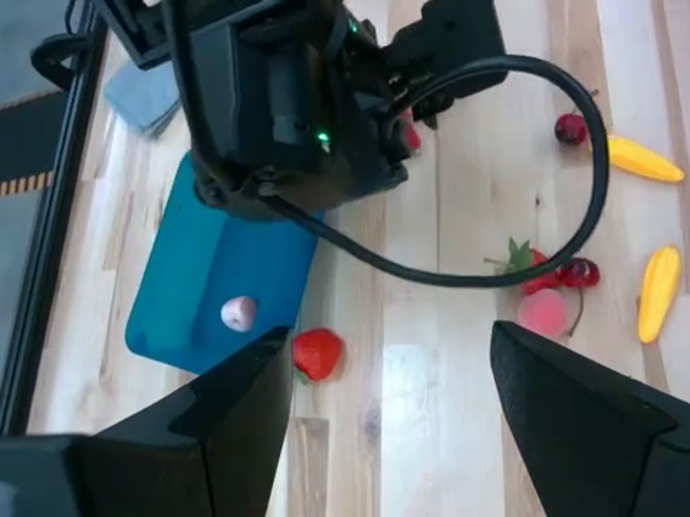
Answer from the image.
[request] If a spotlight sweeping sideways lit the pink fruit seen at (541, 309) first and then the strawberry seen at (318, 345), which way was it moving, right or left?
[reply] left
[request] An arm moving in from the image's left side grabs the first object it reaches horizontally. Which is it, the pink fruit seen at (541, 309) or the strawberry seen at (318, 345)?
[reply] the strawberry
